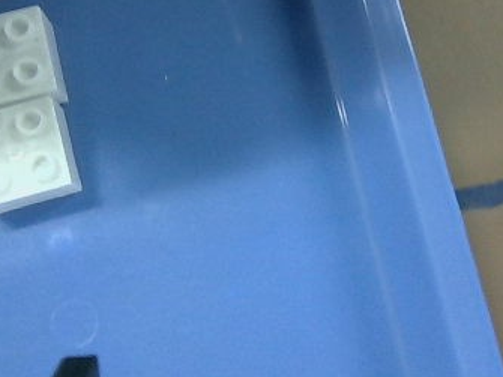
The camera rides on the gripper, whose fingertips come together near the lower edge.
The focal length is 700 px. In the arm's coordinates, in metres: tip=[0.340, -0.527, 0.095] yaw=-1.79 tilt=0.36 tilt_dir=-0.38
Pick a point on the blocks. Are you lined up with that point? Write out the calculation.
Blocks: pixel (11, 104)
Where the gripper would land: (275, 339)
Offset right in the picture ≈ -0.093 m
Offset up in the picture ≈ 0.083 m
Picture right, in the arm's axes = (cos(yaw), sin(yaw)) = (cos(-1.79), sin(-1.79)) = (-0.217, -0.976)
Picture up, in the arm's axes = (-sin(yaw), cos(yaw)) = (0.976, -0.217)
Move = offset right × picture right + offset up × picture up = -0.093 × (-0.217, -0.976) + 0.083 × (0.976, -0.217) = (0.101, 0.073) m
Goal = tip + move = (0.340, -0.527) + (0.101, 0.073) = (0.441, -0.454) m
Distance to move = √(0.101² + 0.073²) = 0.125 m
Lined up (within 0.02 m)? 0.125 ≥ 0.02, so no
